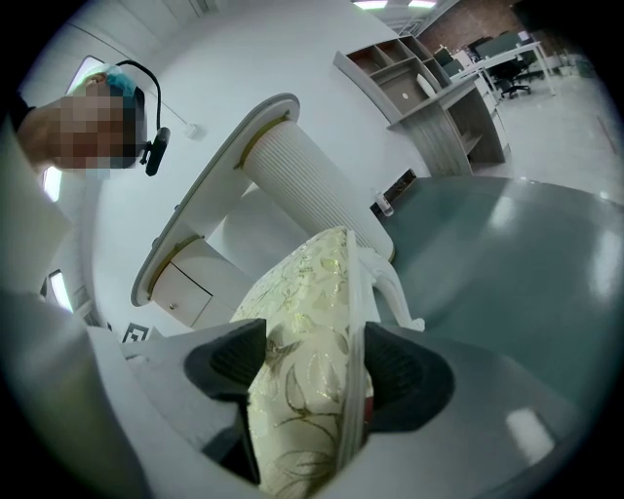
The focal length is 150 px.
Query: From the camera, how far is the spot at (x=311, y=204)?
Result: About 0.509 m.
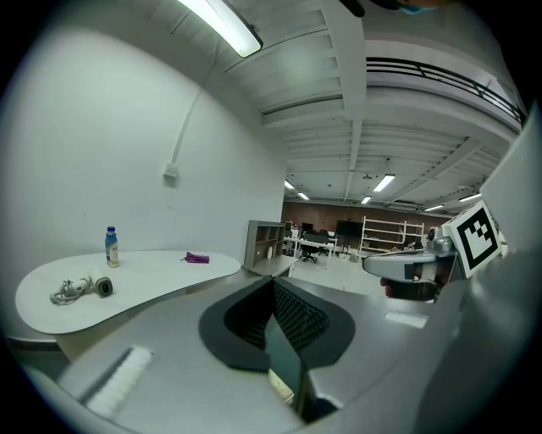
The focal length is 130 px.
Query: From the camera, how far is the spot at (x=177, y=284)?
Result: About 0.461 m.
